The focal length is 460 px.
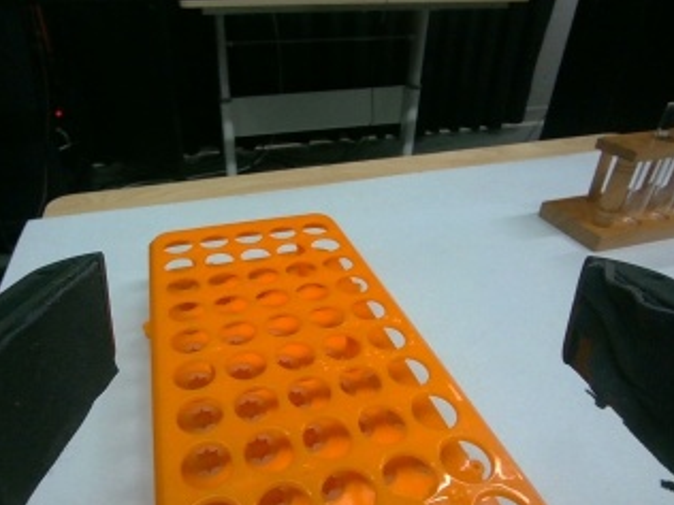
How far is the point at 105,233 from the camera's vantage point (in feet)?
1.269

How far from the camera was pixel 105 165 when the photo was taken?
1.967 metres

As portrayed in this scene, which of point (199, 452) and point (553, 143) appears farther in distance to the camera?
point (553, 143)

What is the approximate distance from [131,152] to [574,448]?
1.847 meters

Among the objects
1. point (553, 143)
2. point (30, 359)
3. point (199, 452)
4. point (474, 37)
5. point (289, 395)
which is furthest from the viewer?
point (474, 37)

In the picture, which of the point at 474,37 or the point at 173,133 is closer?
the point at 173,133

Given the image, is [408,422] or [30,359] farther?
[408,422]

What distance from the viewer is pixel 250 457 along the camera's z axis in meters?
0.168

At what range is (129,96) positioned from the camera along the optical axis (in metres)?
1.616

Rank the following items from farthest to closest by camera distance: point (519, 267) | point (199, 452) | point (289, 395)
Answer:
point (519, 267)
point (289, 395)
point (199, 452)

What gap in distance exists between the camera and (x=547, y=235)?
0.418m

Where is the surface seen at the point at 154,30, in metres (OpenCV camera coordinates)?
(-0.588, -0.715, 1.441)

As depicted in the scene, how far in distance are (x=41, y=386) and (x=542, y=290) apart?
0.340m

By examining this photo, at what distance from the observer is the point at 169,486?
0.152 m

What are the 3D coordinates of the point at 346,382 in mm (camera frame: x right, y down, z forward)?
(4, 56, 201)

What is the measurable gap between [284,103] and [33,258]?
5.086 ft

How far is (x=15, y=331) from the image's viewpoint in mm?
60

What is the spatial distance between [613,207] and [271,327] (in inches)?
12.25

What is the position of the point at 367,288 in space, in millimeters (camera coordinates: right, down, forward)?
(16, 20, 258)

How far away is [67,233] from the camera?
384mm

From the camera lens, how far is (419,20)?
1.731 m

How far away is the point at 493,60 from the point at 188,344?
8.632ft

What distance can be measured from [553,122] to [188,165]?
4.901 ft
